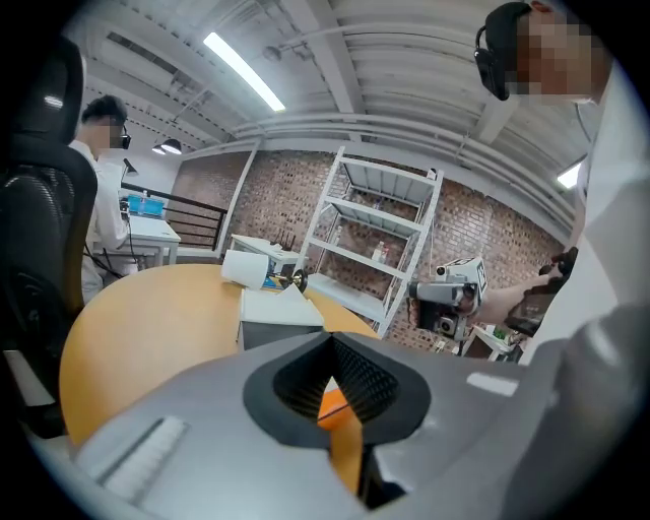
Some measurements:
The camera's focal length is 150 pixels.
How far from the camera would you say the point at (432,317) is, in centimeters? 23.0
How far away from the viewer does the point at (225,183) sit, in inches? 112.1
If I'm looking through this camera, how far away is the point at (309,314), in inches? 18.7
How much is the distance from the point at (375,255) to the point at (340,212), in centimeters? 81.0
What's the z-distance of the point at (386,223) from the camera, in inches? 57.9
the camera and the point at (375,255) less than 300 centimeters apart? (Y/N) Y
